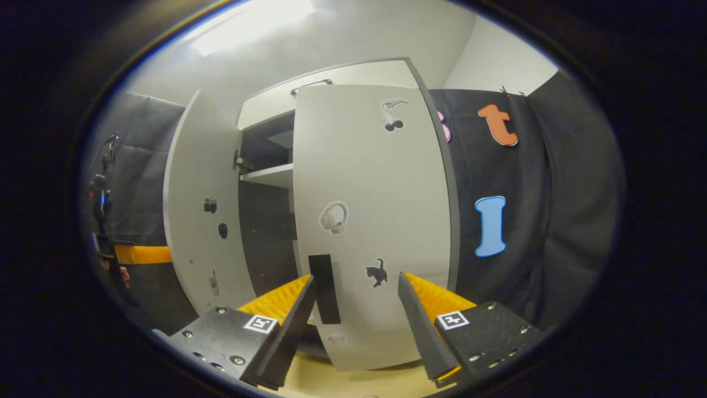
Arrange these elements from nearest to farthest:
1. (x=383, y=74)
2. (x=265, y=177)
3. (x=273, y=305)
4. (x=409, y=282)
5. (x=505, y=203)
1. (x=273, y=305)
2. (x=409, y=282)
3. (x=383, y=74)
4. (x=265, y=177)
5. (x=505, y=203)

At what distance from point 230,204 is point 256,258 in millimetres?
199

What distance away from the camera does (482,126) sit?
0.62 metres

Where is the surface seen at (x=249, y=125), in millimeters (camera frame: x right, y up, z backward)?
(-314, 265, -417)

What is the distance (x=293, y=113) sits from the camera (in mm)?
401

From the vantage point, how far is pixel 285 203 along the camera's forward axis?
2.174 feet

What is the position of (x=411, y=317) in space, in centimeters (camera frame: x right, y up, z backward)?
(4.1, -9.2, -9.8)

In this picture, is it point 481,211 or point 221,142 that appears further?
point 481,211

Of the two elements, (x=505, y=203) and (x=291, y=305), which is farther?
(x=505, y=203)

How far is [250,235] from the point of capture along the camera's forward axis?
0.45 meters

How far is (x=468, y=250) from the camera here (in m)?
0.66

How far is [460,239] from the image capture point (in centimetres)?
68.7

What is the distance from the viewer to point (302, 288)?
4.74 inches

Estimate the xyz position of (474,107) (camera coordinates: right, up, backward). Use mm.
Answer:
(630, 573, -640)

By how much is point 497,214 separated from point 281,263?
925 mm

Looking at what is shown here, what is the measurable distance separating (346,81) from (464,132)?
2.106ft

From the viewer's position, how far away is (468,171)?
2.220 ft

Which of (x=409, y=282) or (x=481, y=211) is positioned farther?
(x=481, y=211)

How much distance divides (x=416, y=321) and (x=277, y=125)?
583mm

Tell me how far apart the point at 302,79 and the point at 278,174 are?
0.35 meters

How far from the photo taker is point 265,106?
0.41m

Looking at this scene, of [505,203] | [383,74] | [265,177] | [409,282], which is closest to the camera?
[409,282]

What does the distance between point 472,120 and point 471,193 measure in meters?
0.43
